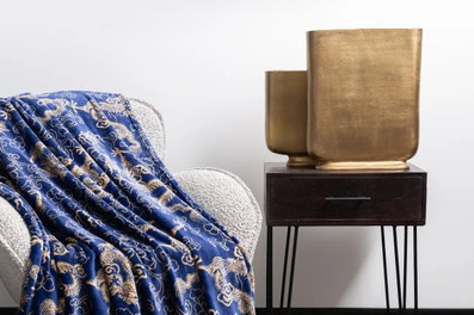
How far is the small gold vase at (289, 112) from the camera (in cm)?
261.9
